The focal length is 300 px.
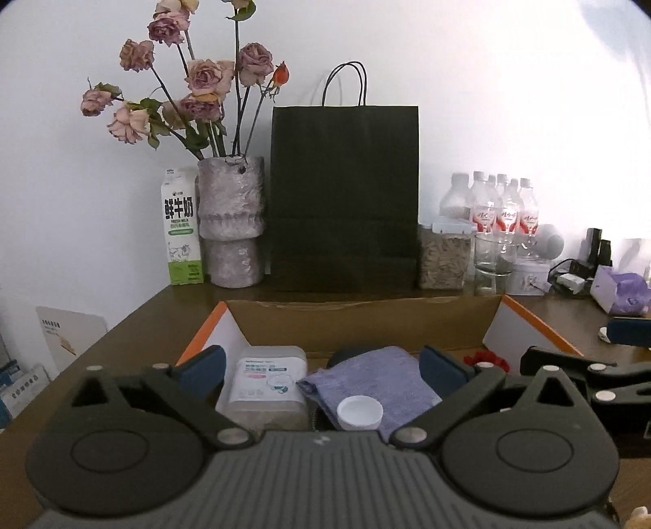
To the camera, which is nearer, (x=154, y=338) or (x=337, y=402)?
(x=337, y=402)

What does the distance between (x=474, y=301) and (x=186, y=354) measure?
30.6 cm

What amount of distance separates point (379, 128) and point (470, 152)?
0.797 feet

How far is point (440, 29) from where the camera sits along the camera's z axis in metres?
0.468

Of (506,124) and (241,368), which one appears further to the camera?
(506,124)

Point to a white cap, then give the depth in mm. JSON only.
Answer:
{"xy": [360, 412], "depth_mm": 188}

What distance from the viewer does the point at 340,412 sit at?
0.186 meters

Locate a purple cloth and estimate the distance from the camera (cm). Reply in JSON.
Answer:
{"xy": [374, 379], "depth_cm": 22.9}

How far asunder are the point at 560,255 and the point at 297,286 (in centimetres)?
65.3

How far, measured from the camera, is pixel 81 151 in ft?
1.938

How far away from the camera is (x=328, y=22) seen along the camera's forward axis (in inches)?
19.06

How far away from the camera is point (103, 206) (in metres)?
0.637

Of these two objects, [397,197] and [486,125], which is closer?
[397,197]

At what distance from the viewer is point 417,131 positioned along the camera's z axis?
44.6cm

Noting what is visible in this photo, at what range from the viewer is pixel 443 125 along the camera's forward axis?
21.46 inches

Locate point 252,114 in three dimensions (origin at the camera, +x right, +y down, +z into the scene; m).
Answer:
(-0.144, -0.321, 0.550)

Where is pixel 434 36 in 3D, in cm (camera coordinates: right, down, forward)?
(24.2, -51.2, 47.6)

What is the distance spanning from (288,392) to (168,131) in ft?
1.549

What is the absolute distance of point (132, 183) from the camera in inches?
24.26

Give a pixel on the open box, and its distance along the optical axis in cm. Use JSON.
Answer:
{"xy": [366, 322], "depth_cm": 32.7}

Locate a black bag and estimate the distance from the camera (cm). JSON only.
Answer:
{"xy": [346, 195], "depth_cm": 49.4}

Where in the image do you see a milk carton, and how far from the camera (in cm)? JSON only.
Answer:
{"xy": [181, 228], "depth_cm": 54.4}

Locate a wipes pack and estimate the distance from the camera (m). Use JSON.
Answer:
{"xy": [271, 381], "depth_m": 0.233}
